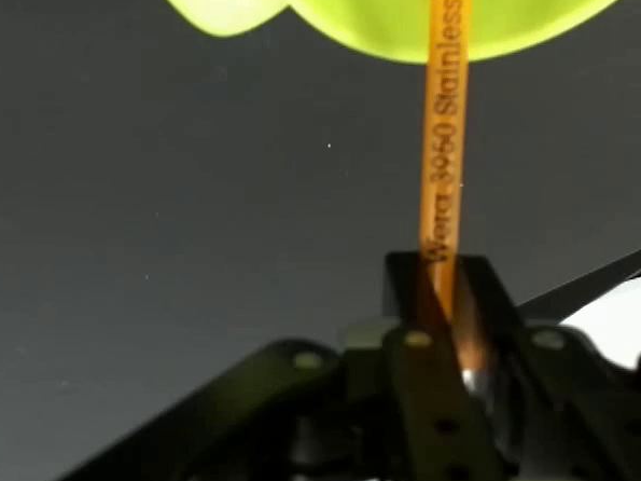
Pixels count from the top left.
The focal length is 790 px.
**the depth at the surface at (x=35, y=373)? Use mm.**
about 496 millimeters

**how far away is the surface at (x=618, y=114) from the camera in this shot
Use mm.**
about 346 millimeters

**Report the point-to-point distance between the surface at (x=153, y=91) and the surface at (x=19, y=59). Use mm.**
about 50 millimeters

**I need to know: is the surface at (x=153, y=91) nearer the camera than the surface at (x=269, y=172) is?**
yep

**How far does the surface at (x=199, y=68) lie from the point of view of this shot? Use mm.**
about 299 millimeters

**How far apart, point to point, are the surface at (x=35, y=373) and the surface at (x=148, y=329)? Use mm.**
about 91 millimeters

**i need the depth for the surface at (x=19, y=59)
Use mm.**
about 286 millimeters

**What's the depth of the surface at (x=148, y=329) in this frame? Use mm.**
about 463 millimeters

